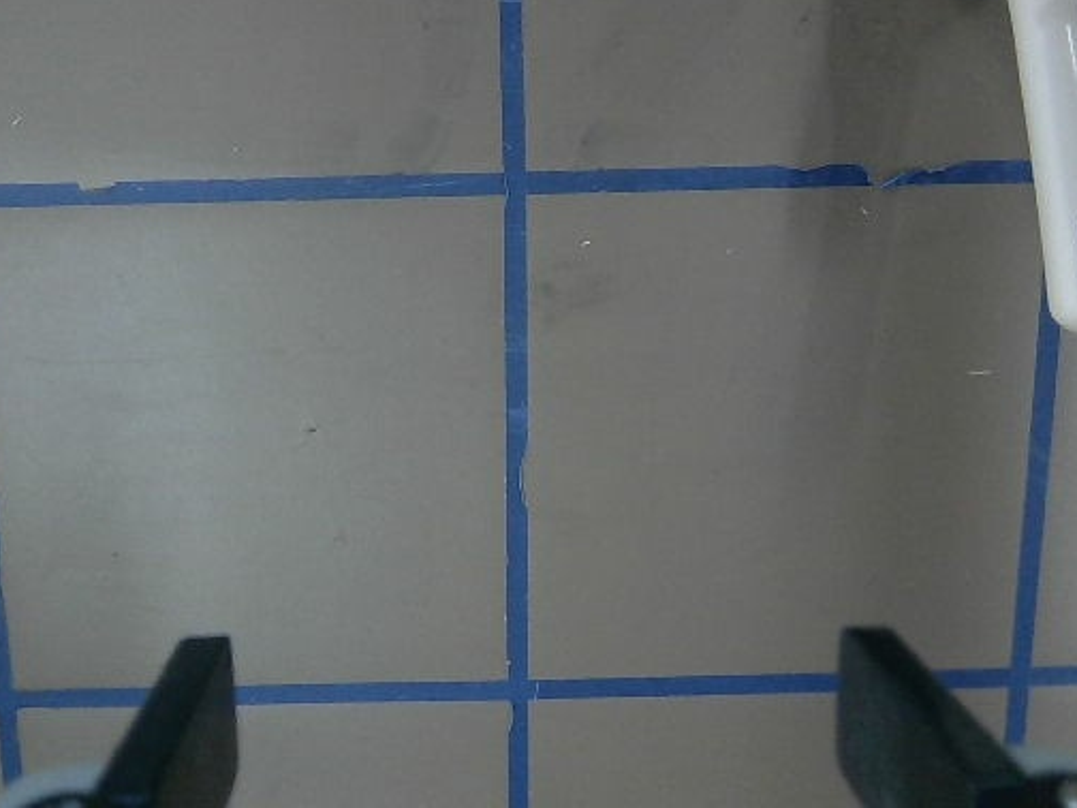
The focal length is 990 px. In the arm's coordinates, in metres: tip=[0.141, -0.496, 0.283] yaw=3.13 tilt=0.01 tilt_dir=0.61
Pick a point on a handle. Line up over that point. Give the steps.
Handle: pixel (1073, 176)
Going straight down, the gripper lands at: (493, 360)
Error right in the picture: about 0.210 m
Error up in the picture: about 0.078 m
Picture right, in the arm's axes = (cos(yaw), sin(yaw)) = (cos(3.13), sin(3.13)) = (-1.000, 0.012)
Picture up, in the arm's axes = (-sin(yaw), cos(yaw)) = (-0.012, -1.000)
Move = error right * picture right + error up * picture up = 0.210 * (-1.000, 0.012) + 0.078 * (-0.012, -1.000) = (-0.211, -0.075) m
Goal = tip + move = (0.141, -0.496) + (-0.211, -0.075) = (-0.070, -0.571) m
Distance to move = sqrt((-0.211)^2 + (-0.075)^2) = 0.224 m
Lined up before moving (within 0.02 m)? 0.224 >= 0.02, so no
